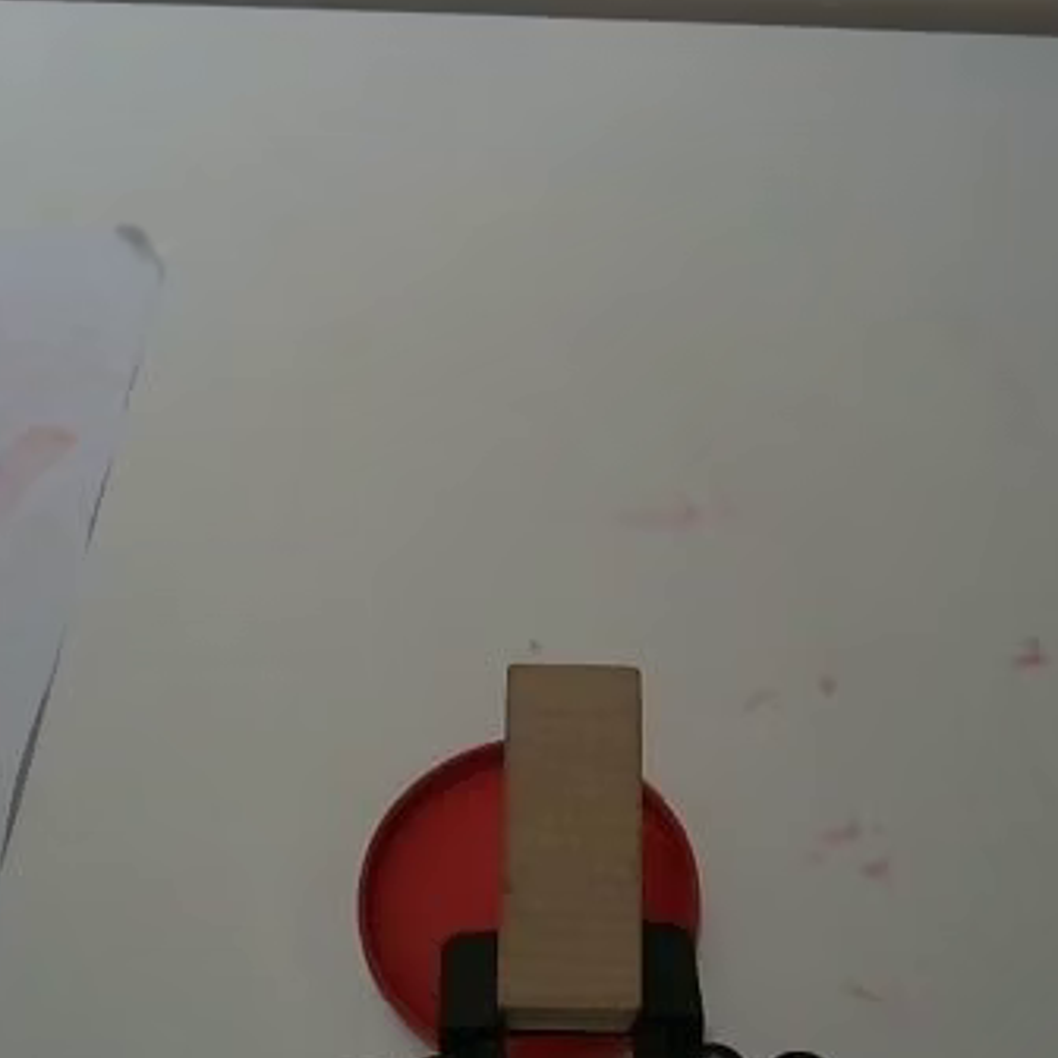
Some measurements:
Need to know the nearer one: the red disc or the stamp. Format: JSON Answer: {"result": "stamp"}
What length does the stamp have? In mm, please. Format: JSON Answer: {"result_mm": 48}
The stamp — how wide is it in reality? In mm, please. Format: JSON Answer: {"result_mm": 19}
